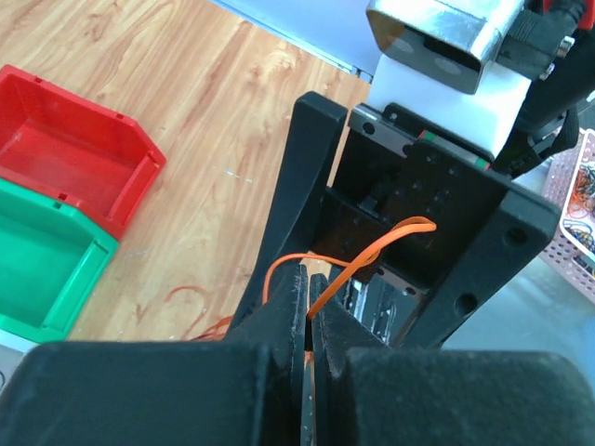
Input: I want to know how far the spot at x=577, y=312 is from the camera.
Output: 678 millimeters
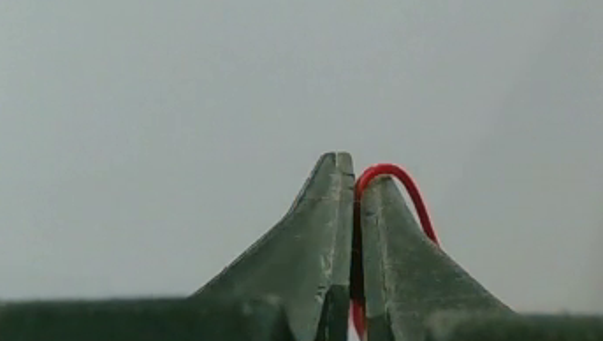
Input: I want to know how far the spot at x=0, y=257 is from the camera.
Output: 656 millimeters
